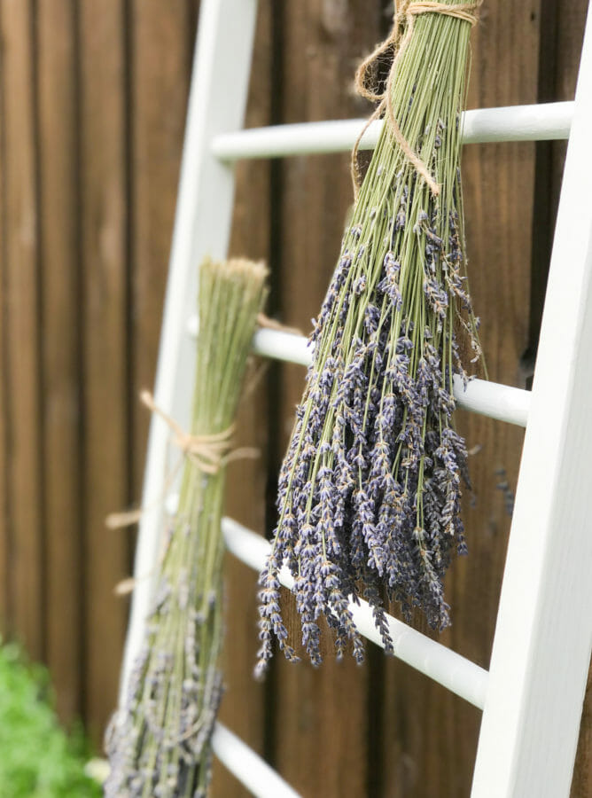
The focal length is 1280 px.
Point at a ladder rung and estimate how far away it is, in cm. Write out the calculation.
Location: (350, 131)
Endpoints: (212, 144), (571, 118)
Span in pixels = √((571 - 212)² + (144 - 118)²) = 360 px
Actual span ≈ 30.0 cm
Depth = focal length × actual span / span in pixels = 1280 × 30.0 / 360 = 106.7 cm
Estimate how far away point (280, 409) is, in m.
1.518
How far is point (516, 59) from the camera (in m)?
1.151
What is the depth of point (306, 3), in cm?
142.6
